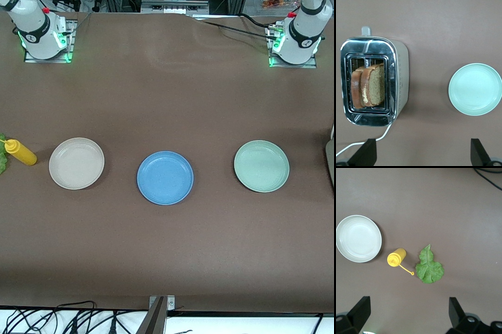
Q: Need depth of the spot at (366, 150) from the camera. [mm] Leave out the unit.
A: 134
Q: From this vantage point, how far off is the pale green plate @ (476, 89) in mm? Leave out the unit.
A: 581
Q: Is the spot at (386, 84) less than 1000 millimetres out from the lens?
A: yep
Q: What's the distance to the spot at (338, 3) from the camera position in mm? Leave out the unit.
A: 587
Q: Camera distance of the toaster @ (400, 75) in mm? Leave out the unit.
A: 468
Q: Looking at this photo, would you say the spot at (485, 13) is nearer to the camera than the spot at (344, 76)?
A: nope
